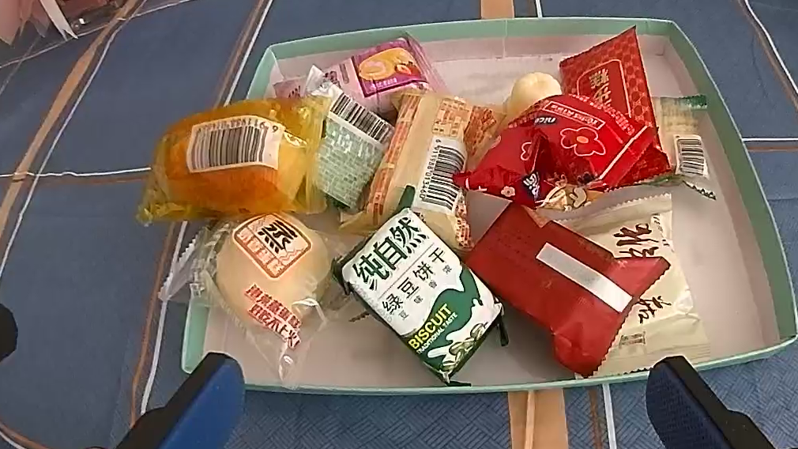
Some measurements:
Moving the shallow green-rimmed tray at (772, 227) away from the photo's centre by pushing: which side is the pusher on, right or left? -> Left
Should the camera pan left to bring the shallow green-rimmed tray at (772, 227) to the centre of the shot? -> No
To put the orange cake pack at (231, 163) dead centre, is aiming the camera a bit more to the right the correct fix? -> No
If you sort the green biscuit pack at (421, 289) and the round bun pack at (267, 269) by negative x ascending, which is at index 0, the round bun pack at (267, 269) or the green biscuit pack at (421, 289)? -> The green biscuit pack
